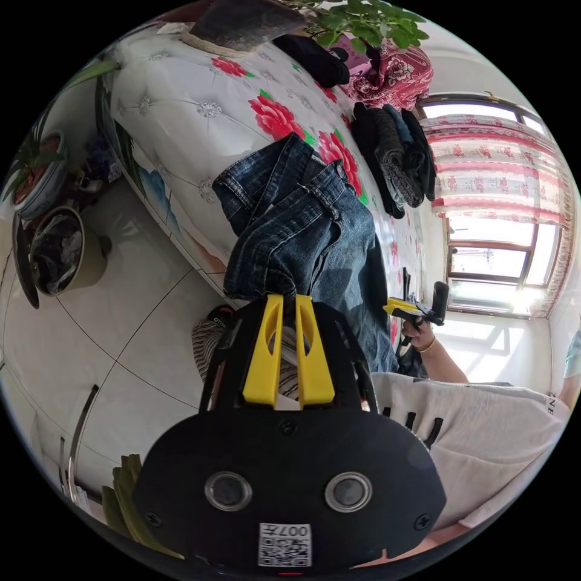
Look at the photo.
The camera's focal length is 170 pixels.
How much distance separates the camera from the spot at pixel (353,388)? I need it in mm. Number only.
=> 63
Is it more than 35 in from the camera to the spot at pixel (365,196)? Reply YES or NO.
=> NO
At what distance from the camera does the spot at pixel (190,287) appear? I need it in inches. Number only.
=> 33.6
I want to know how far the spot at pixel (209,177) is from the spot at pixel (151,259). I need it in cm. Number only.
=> 81.3
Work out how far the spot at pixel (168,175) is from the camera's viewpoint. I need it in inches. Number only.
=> 7.1
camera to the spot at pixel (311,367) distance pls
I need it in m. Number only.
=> 0.073
